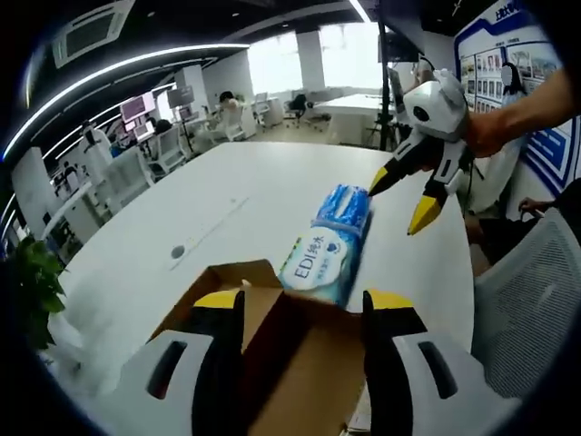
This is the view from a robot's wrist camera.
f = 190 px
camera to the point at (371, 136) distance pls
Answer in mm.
about 2382 millimetres

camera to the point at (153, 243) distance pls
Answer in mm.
about 405 millimetres

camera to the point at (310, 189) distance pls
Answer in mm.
about 519 millimetres

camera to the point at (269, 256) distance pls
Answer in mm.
about 349 millimetres

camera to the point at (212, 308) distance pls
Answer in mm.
about 80 millimetres

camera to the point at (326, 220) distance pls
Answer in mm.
about 329 millimetres

